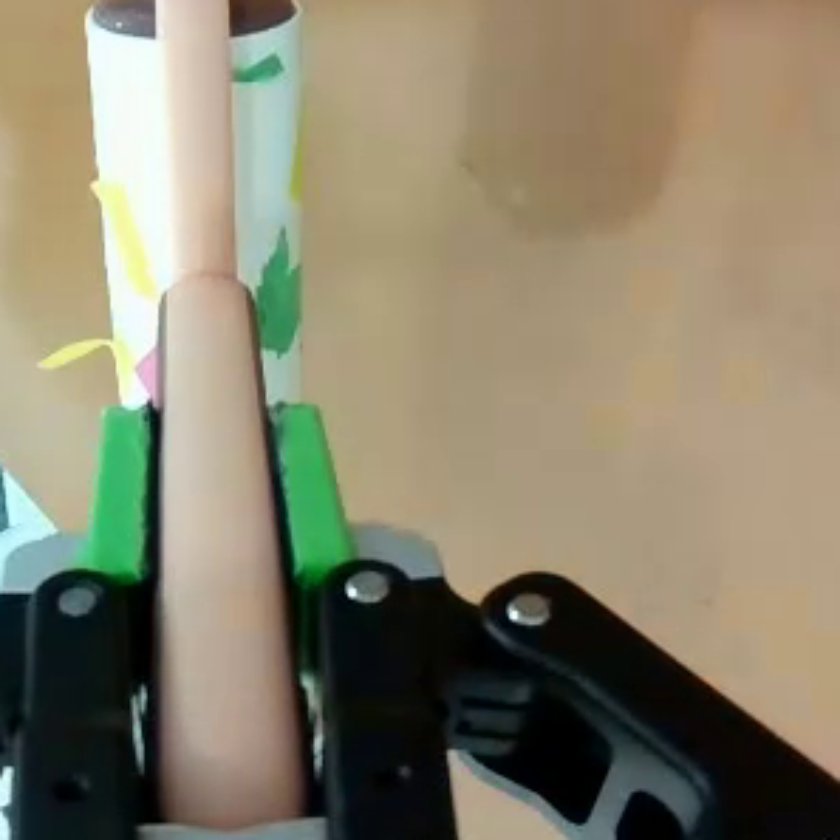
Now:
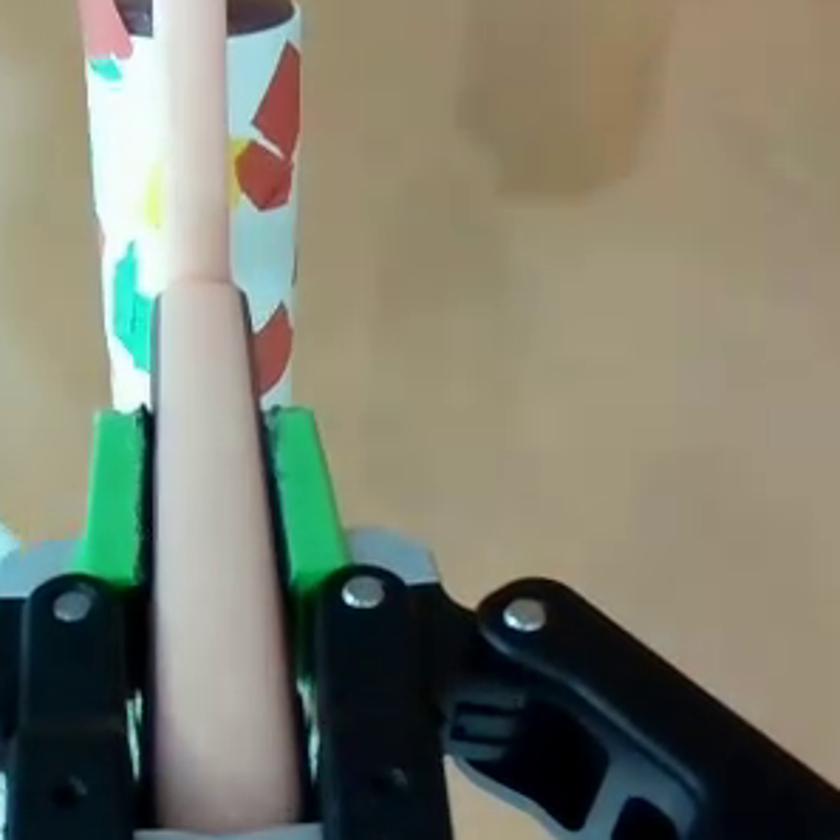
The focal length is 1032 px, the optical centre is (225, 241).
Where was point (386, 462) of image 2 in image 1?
hidden
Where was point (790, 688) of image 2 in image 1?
hidden
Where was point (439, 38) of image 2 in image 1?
hidden
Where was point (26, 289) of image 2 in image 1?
[28, 295]
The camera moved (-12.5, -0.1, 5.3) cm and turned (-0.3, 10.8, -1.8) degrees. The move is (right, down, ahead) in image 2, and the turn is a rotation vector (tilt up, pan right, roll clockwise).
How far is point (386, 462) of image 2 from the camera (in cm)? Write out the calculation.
In image 1: hidden, so can't triangulate
Depth by eye ≈ 37.0 cm
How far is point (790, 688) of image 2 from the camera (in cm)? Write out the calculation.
In image 1: hidden, so can't triangulate
Depth by eye ≈ 27.2 cm
